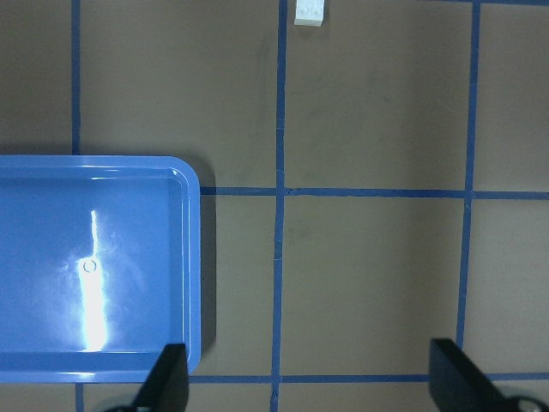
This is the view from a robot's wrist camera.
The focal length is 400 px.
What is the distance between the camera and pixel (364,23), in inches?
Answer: I'd say 19.0 in.
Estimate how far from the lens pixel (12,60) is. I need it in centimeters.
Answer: 46.8 cm, roughly.
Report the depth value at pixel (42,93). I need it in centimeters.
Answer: Close to 47.3 cm.
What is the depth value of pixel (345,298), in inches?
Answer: 20.0 in, roughly.
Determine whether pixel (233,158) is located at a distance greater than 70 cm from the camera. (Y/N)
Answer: N
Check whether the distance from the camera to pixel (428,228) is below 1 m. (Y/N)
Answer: Y
